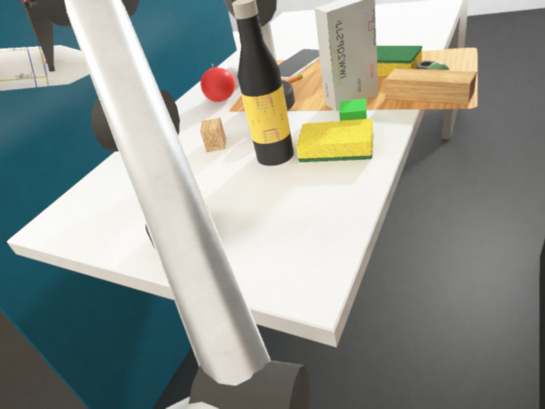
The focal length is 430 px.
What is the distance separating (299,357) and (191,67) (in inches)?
37.82

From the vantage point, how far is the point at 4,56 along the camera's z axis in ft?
2.060

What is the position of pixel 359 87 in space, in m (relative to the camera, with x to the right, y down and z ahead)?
(0.151, -0.203, 0.752)

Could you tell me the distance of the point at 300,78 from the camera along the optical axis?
35.15 inches

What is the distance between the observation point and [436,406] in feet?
3.903

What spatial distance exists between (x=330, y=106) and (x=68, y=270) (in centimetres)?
69.1

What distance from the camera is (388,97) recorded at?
756 millimetres

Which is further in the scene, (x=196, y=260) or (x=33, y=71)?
(x=33, y=71)

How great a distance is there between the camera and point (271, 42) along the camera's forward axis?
2.411 ft

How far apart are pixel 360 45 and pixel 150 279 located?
49.7 centimetres

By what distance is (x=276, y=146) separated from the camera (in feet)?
2.099

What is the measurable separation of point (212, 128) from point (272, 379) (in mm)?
495

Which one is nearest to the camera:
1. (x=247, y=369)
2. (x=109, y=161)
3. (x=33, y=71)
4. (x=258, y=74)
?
(x=247, y=369)

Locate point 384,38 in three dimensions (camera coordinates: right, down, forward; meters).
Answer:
(0.257, -0.380, 0.996)

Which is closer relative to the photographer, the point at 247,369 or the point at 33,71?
the point at 247,369

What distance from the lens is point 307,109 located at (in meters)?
0.786

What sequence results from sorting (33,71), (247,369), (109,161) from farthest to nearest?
1. (109,161)
2. (33,71)
3. (247,369)

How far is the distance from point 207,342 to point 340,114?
1.528ft

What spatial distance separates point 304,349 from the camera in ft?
4.584

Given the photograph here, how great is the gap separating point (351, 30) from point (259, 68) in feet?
0.685

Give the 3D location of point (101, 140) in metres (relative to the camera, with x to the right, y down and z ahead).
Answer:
(-0.182, -0.068, 0.453)

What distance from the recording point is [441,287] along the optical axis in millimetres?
1493

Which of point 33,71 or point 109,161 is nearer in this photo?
point 33,71
